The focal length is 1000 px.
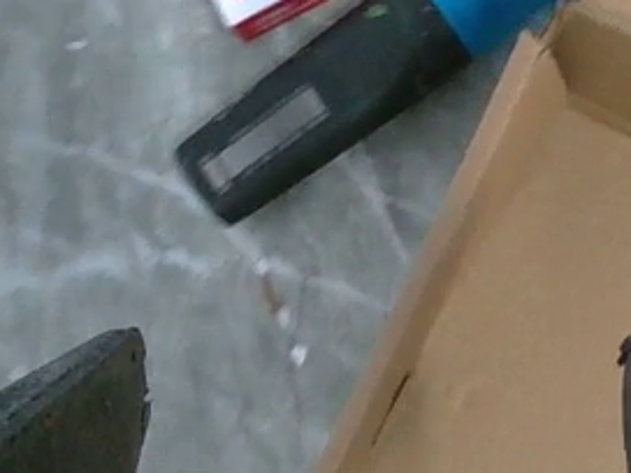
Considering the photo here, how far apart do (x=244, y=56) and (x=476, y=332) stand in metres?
0.091

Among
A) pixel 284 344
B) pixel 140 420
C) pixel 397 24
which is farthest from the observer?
pixel 284 344

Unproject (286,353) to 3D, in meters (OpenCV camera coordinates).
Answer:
(-0.006, 0.030, 0.255)

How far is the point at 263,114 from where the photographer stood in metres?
0.243

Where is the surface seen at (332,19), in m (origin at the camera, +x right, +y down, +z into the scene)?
(0.005, -0.055, 0.253)

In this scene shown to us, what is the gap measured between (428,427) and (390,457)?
12 mm

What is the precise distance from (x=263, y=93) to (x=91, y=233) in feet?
0.195

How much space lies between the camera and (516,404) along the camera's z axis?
9.65 inches

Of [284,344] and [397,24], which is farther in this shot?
[284,344]

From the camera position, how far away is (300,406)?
0.255 m

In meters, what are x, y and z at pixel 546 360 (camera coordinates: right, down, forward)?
(0.058, 0.031, 0.244)

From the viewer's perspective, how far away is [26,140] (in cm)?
26.8

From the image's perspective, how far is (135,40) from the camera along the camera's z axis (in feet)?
0.862

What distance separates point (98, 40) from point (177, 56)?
0.070 feet

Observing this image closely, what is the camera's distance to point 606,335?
0.792 feet

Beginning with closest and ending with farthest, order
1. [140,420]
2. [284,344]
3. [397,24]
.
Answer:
[140,420] < [397,24] < [284,344]

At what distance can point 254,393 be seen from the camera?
25.7 cm

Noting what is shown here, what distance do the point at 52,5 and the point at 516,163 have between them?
0.421 ft

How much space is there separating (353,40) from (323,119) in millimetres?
20

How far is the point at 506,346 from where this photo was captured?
9.67 inches

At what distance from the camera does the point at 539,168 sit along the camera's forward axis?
0.800ft
